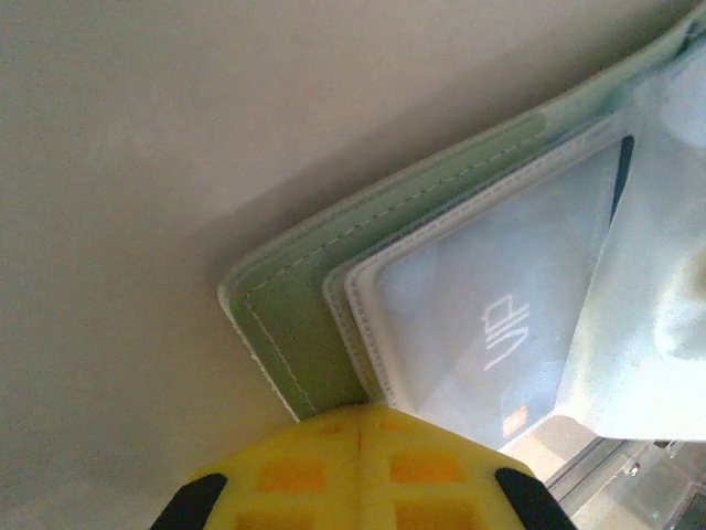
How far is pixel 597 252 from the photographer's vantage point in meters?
0.10

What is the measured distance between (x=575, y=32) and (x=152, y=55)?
8.0cm

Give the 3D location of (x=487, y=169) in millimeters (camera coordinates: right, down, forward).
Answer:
(24, -17, 77)

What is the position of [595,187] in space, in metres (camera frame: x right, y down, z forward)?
(0.051, -0.016, 0.092)

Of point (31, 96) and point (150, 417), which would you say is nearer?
point (31, 96)

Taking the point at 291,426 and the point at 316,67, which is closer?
the point at 316,67

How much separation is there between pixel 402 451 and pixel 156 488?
0.04 m

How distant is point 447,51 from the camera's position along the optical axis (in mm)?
70

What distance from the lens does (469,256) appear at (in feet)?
0.26

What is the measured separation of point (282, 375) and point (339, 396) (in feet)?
0.05

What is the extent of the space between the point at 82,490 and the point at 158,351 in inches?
0.98

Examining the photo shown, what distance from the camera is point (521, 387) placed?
11.0cm

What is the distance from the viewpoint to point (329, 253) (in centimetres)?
6.7

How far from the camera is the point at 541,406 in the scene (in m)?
0.12

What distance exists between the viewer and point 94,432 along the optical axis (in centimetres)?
6.2

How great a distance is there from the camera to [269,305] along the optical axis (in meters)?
0.07
